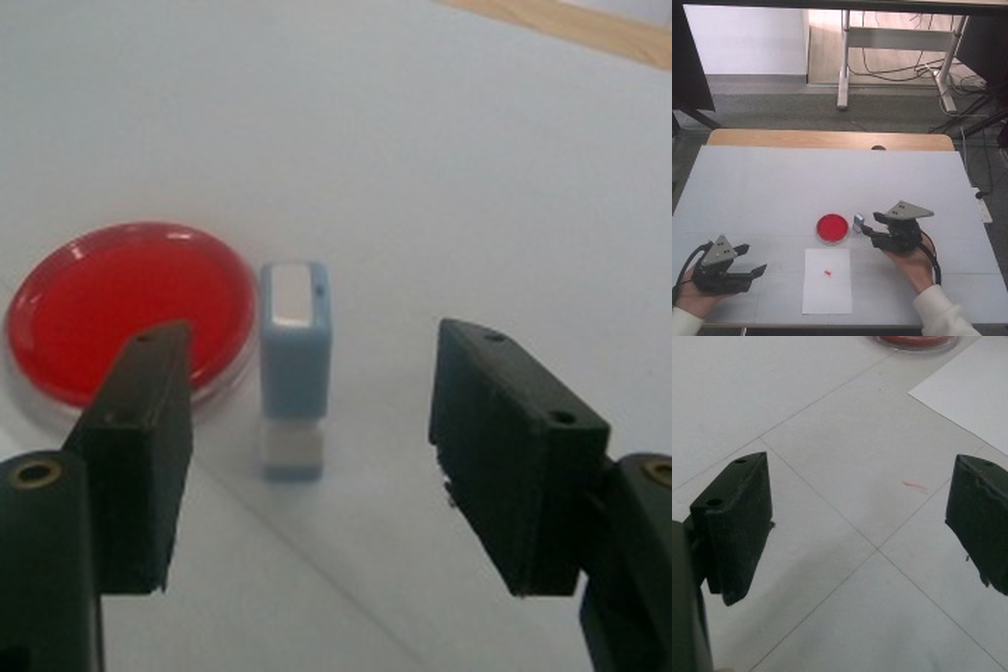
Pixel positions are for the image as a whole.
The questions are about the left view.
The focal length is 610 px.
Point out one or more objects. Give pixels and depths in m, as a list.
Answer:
- little blue stamp [295,368]: 0.133 m

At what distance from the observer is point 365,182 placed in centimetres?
24.9

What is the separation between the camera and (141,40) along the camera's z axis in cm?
32.6

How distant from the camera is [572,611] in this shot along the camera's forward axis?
5.76 inches

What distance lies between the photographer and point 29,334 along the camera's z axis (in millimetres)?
172

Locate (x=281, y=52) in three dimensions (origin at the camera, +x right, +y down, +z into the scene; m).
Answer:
(-0.030, -0.151, 0.321)

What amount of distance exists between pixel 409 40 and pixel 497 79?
0.06 metres

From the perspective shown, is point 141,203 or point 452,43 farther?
point 452,43

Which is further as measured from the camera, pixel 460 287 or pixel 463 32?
pixel 463 32

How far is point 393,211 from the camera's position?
23.8 cm

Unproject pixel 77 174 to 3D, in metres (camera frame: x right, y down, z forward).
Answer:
(-0.110, -0.068, 0.246)

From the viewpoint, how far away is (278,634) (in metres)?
0.14

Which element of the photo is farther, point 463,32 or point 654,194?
point 463,32

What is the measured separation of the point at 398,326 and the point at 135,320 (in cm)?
8.3

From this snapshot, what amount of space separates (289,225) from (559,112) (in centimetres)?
14.3

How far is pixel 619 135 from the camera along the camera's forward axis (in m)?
0.28

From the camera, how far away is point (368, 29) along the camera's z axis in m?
0.34

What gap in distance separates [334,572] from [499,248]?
133mm
